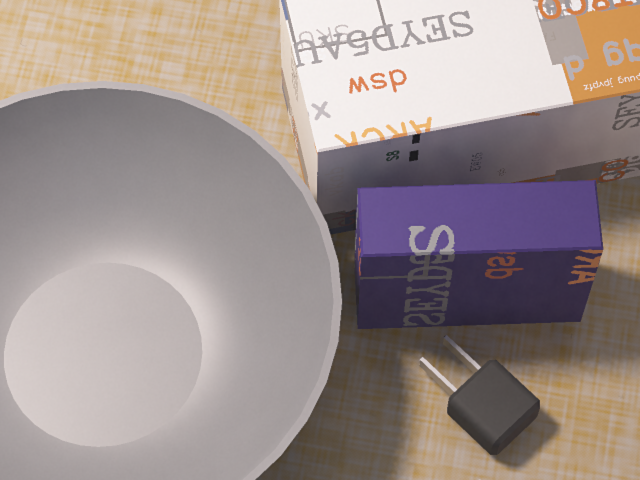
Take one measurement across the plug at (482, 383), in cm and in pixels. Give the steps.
Physical span ≈ 2.7 cm
Endpoints: (450, 416), (501, 365)
Apparent span = √((501 − 450)² + (416 − 365)²) = 72 px
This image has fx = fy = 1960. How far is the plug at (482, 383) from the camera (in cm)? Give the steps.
Depth = focal length × physical span ÷ apparent span = 1960 × 2.7 ÷ 72 = 73.5 cm
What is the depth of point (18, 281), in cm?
74.9
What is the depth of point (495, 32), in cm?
71.9
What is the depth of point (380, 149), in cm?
70.7
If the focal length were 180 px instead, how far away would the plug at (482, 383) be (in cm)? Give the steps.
Depth = focal length × physical span ÷ apparent span = 180 × 2.7 ÷ 72 = 6.8 cm
